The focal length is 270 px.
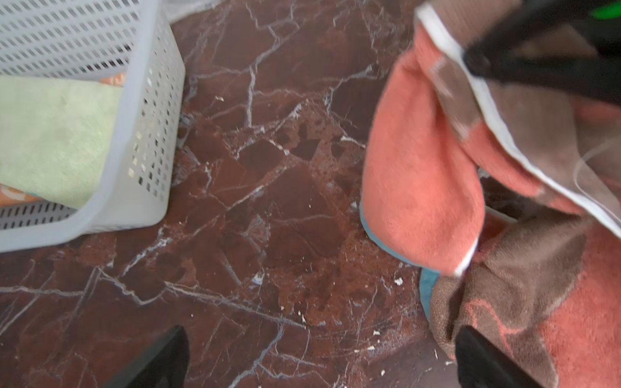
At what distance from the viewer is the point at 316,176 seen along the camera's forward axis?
0.272 metres

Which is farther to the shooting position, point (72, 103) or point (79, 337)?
point (72, 103)

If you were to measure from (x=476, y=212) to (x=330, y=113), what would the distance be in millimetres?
177

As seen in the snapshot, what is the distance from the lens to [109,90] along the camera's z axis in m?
0.304

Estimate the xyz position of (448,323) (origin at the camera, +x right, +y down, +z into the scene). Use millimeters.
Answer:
(108, 94, 209)

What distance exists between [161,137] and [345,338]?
24.1 centimetres

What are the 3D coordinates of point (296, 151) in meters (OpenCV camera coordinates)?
(-0.013, -0.041, 0.285)

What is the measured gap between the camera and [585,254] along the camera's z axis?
199mm

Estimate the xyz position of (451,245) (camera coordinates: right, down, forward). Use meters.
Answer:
(0.094, 0.032, 0.177)

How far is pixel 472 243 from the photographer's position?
0.566 feet

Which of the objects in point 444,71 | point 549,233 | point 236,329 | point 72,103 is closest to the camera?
point 444,71

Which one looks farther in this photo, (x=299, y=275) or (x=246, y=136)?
(x=246, y=136)

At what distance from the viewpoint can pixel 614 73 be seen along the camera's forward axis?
9.0cm

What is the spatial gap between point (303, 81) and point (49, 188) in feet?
0.908

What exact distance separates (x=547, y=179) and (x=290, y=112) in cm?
23.5

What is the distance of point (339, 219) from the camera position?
0.832 ft

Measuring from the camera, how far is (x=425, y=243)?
0.606ft

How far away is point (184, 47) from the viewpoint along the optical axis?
366mm

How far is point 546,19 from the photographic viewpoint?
0.084m

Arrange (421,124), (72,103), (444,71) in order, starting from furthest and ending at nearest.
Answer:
(72,103), (421,124), (444,71)

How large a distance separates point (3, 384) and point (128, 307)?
12.6 centimetres

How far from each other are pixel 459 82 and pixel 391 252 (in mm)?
147

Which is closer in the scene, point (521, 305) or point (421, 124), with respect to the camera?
point (421, 124)
